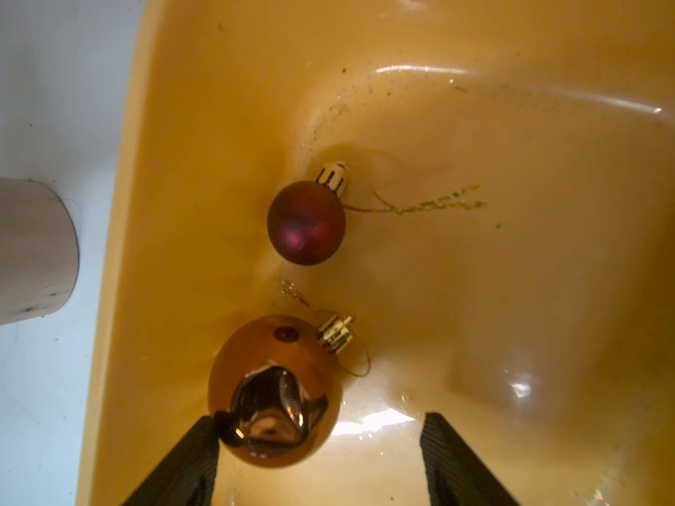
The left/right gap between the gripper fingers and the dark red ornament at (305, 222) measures 4 mm left.
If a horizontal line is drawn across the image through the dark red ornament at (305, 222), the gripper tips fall below it.
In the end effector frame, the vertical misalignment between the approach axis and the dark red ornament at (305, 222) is 55 mm up.
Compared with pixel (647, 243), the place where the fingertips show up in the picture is lower.
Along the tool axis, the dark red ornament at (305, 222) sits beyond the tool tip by 32 mm.
